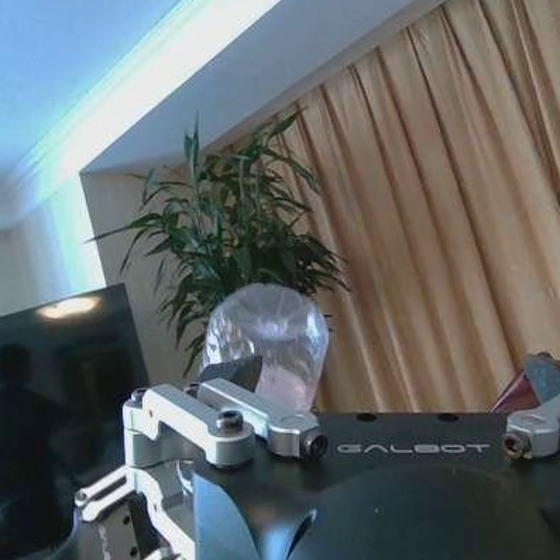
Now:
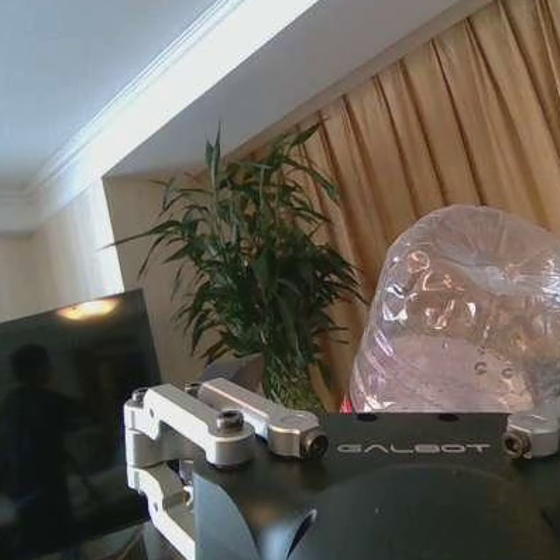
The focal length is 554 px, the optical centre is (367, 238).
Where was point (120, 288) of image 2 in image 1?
[102, 283]
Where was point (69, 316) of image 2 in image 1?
[51, 314]
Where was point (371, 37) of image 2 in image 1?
[346, 26]
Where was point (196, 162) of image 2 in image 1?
[175, 155]
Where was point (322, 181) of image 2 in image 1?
[301, 170]
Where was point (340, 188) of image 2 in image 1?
[320, 177]
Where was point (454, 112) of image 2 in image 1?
[431, 99]
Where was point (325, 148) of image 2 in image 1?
[303, 138]
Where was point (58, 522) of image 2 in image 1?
[48, 518]
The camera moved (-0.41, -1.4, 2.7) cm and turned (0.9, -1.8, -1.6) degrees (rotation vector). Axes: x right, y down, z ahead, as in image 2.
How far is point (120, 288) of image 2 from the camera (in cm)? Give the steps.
Match in image 1: (102, 283)
Lens distortion: small
With the camera's turn undone = (102, 283) rotated by (-0.9, 1.8, 1.6) degrees = (122, 284)
Shift in y = 284 - 288 = -4 px, too small to triangulate
Estimated depth: about 265.2 cm
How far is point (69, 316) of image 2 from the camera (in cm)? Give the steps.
Match in image 1: (51, 314)
Lens distortion: small
With the camera's turn undone = (51, 314) rotated by (-0.9, 1.8, 1.6) degrees = (71, 313)
Shift in y = 313 - 316 = -3 px, too small to triangulate
Estimated depth: about 232.3 cm
